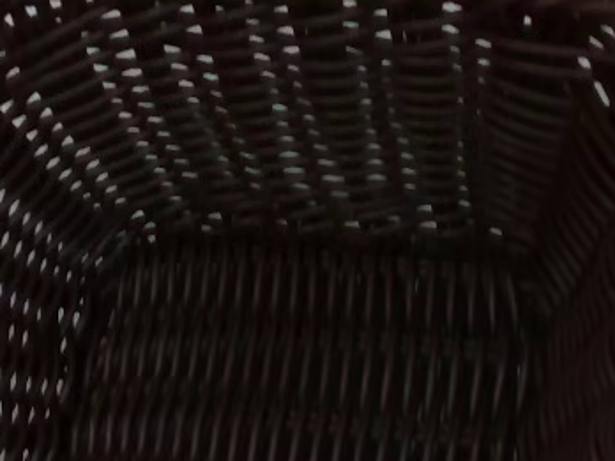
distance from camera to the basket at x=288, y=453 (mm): 288
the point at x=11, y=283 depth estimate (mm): 303
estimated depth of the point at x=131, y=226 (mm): 332
